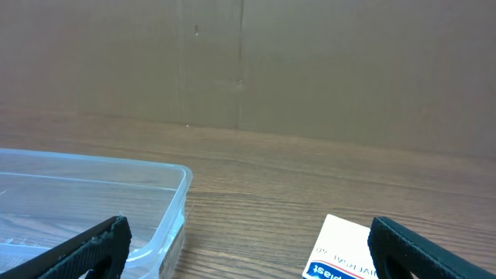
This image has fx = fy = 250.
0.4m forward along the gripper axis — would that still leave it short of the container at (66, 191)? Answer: No.
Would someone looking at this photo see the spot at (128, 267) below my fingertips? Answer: Yes.
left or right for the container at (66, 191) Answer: left
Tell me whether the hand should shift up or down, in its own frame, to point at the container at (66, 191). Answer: Down.
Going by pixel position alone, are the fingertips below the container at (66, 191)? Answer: Yes.
